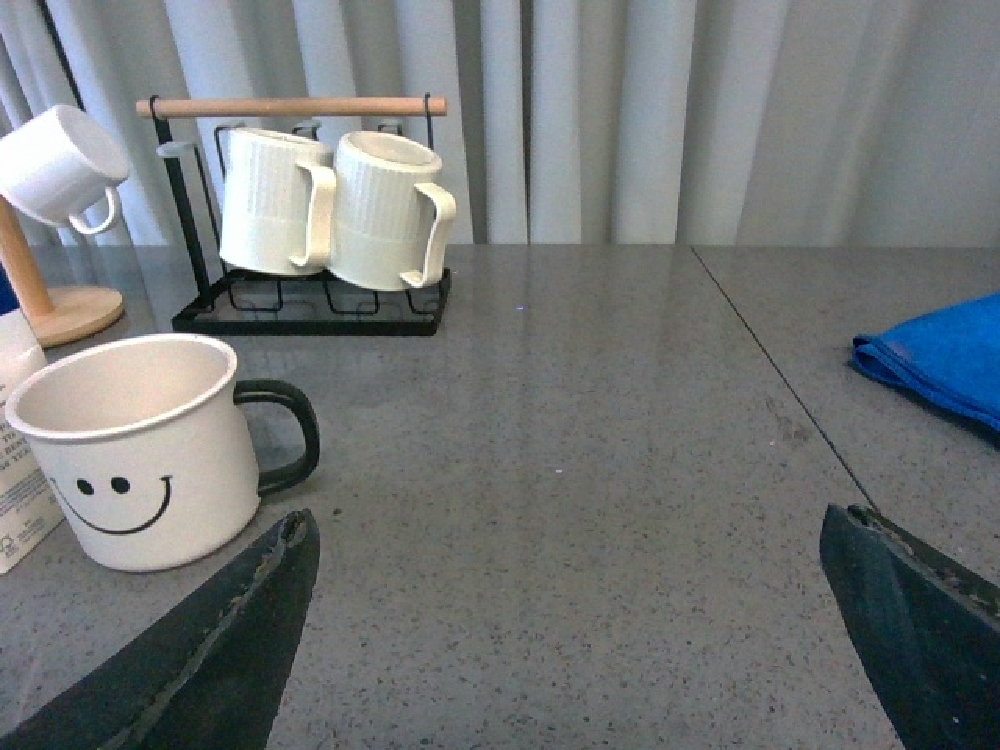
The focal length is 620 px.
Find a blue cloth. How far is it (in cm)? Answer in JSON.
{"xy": [936, 360], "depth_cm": 42.1}
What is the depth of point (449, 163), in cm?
69.0
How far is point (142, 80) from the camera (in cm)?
66.6
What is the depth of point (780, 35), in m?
0.617
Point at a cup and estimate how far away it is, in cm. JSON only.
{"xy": [132, 449], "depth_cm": 25.1}
